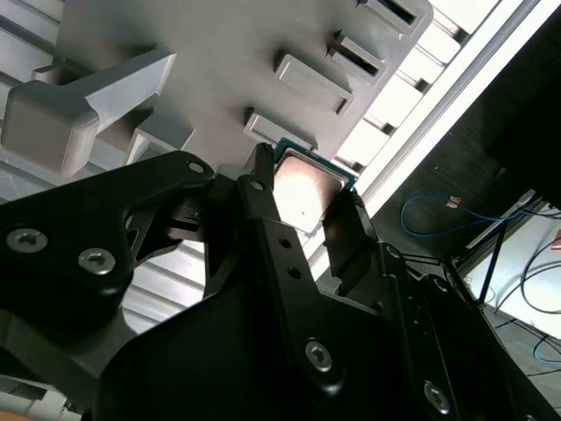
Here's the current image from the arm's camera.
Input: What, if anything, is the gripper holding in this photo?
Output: The gripper is holding a square chip with a metallic top and a green edge, which resembles a computer processor.
Input: I want to know how far the spot at pixel (x=159, y=91) is from the spot at pixel (x=557, y=307). Use inches. Reply in plain English.
Output: Between the spot at pixel (x=159, y=91) and the spot at pixel (x=557, y=307), the distance is 68 in.
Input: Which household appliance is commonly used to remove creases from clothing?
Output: An iron
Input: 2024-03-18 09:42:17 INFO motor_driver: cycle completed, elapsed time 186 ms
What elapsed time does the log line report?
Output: The log line reports an elapsed time of 186 ms.
Input: distance from the spot at pixel (x=346, y=67) to the cpu located at (x=307, y=189)? Use inches. Reply in plain English.
Output: The direct distance between the spot at pixel (x=346, y=67) and the cpu located at (x=307, y=189) works out to 5 in.
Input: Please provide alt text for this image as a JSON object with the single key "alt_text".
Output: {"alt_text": "A black robotic gripper photographed from its wrist above a grey fixture on a ribbed metal surface, with blue and black cables at the right."}
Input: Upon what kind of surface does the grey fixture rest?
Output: The grey fixture rests on a light-coloured metallic surface with parallel slots.
